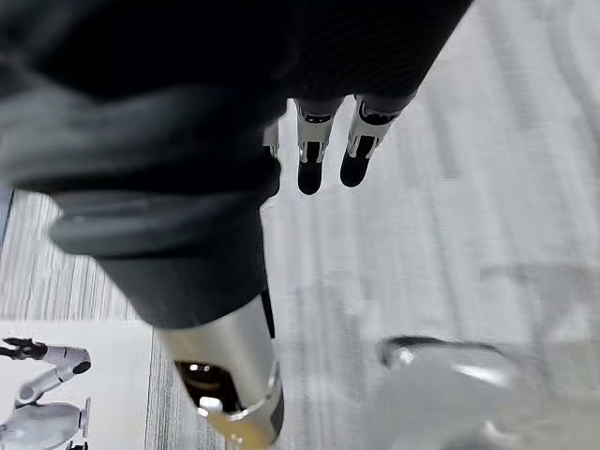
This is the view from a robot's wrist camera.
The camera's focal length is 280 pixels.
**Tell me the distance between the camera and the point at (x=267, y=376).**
8.7 centimetres

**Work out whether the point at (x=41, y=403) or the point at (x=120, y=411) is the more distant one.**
The point at (x=120, y=411)

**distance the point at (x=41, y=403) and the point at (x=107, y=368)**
13.1 centimetres

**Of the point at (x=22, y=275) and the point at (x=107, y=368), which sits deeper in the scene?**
The point at (x=22, y=275)

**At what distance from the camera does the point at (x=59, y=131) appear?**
4.2 centimetres

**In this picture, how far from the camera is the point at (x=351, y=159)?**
16.6 centimetres

